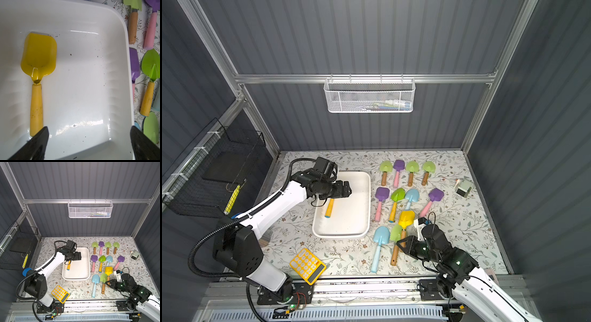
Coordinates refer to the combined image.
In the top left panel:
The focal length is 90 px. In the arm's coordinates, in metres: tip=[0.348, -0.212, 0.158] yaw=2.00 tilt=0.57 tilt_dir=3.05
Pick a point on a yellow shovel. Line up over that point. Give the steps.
Yellow shovel: pixel (36, 97)
Going straight down, the gripper lands at: (72, 102)
Error right in the image: about -0.072 m
Error up in the image: about 0.021 m
Image right, in the arm's axes = (cos(yaw), sin(yaw)) = (cos(2.00), sin(2.00)) = (-0.416, 0.909)
Image up, in the arm's axes = (-sin(yaw), cos(yaw)) = (-0.909, -0.416)
Move = error right * image right + error up * image up = -0.072 * (-0.416, 0.909) + 0.021 * (-0.909, -0.416) = (0.011, -0.074) m
Goal = tip + move = (0.348, -0.212) + (0.011, -0.074) = (0.359, -0.286) m
Distance to move = sqrt(0.011^2 + (-0.074)^2) = 0.075 m
Lined up to begin with (within 0.02 m)? 0.075 >= 0.02, so no
